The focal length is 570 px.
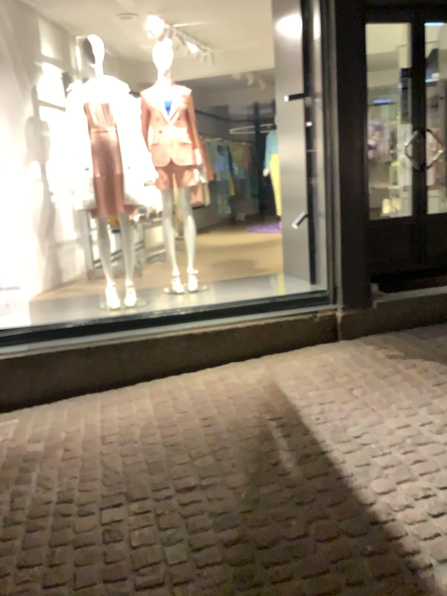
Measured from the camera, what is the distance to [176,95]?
4.41 metres

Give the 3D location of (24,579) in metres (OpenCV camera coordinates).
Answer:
(-0.71, 1.01, 2.06)

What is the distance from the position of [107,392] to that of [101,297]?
2.44 feet

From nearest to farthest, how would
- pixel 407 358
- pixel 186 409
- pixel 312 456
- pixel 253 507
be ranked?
pixel 253 507
pixel 312 456
pixel 186 409
pixel 407 358

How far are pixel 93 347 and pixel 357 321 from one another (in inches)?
72.0

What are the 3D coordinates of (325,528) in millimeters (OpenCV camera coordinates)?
(372, 843, 2123)

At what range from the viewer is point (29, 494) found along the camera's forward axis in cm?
262

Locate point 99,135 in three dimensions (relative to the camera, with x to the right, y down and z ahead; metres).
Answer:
(-0.86, -1.12, 3.89)

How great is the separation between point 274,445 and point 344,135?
2.23m

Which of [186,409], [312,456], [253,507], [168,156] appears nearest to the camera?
[253,507]

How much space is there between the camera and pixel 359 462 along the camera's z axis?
8.30 feet

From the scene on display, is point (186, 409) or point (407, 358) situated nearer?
point (186, 409)

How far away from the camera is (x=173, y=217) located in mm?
4469

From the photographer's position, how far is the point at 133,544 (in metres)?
2.17

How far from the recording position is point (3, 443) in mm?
3173

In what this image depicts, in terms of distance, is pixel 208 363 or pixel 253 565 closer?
pixel 253 565

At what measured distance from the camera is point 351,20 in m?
3.77

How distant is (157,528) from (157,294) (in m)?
2.28

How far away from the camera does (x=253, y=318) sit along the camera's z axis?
398 cm

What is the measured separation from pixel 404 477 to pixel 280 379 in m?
1.26

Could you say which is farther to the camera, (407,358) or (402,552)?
(407,358)

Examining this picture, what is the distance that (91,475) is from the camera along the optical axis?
2714mm

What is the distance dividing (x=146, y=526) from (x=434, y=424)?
1.43 meters
